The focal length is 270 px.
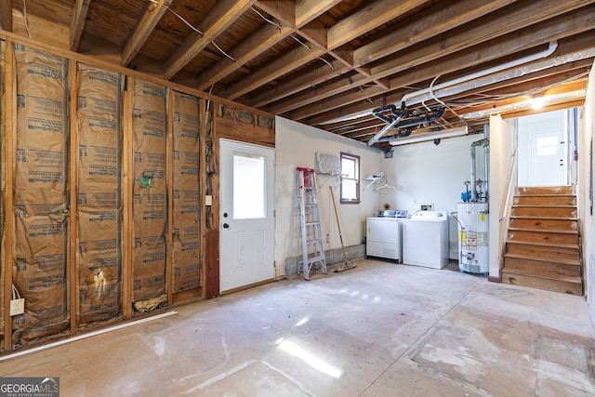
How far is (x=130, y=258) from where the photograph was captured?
285 cm

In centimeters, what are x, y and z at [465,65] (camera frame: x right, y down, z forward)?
(168, -133, 273)

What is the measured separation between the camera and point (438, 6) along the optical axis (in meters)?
2.15

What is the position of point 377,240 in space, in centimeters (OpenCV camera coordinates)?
(167, 87, 570)

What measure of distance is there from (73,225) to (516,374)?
3788 millimetres

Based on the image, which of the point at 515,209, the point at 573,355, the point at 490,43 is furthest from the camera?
the point at 515,209

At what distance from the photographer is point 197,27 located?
244 cm

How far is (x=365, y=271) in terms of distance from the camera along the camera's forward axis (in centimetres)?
486

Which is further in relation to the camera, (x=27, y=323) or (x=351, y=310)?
(x=351, y=310)

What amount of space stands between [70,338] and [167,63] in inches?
113

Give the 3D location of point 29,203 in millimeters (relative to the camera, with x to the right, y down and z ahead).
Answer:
(-2270, 39, 2318)

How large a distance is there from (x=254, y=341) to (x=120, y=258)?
1.61 meters

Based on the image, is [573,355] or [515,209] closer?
[573,355]

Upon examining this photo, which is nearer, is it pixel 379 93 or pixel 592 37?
pixel 592 37

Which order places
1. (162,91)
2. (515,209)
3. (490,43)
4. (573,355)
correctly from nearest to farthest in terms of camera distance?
(573,355) → (490,43) → (162,91) → (515,209)

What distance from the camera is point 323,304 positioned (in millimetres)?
3260

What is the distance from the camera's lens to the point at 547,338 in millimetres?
2438

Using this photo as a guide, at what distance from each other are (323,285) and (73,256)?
2.94m

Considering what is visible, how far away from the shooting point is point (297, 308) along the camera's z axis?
314cm

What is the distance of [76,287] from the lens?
2531 mm

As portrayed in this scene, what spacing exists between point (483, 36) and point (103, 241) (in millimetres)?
3906

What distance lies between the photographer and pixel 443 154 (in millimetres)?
5668

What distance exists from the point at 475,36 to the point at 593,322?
118 inches
